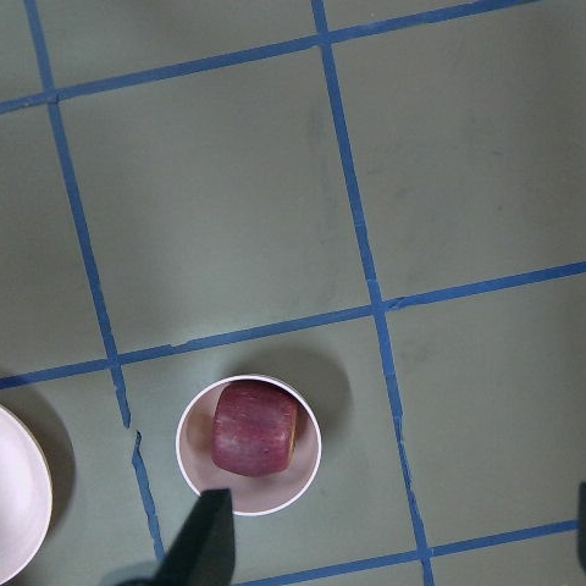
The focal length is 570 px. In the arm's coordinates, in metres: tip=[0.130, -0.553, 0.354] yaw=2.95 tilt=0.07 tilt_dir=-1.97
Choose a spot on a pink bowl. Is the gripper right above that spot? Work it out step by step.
Pink bowl: at (264, 495)
Going straight down, the gripper lands at: (372, 343)
Offset right in the picture ≈ -0.096 m
Offset up in the picture ≈ -0.126 m
Picture right, in the arm's axes = (cos(yaw), sin(yaw)) = (cos(2.95), sin(2.95)) = (-0.982, 0.190)
Picture up, in the arm's axes = (-sin(yaw), cos(yaw)) = (-0.190, -0.982)
Move = offset right * picture right + offset up * picture up = -0.096 * (-0.982, 0.190) + (-0.126) * (-0.190, -0.982) = (0.118, 0.105) m
Goal = tip + move = (0.130, -0.553) + (0.118, 0.105) = (0.248, -0.448) m
Length of the move = sqrt(0.118^2 + 0.105^2) = 0.158 m
Lined up (within 0.02 m)? 0.158 >= 0.02, so no
